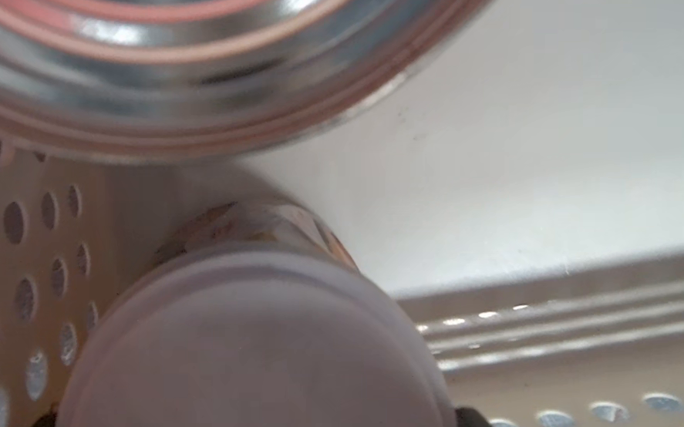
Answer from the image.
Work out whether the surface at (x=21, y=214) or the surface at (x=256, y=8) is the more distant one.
The surface at (x=21, y=214), it's more distant.
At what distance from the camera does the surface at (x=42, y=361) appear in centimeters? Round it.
Its depth is about 11 cm.
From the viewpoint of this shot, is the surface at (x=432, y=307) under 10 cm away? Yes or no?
no
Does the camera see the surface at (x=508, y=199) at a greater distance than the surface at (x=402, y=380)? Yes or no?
yes
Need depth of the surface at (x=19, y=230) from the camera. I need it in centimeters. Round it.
Close to 10 cm.
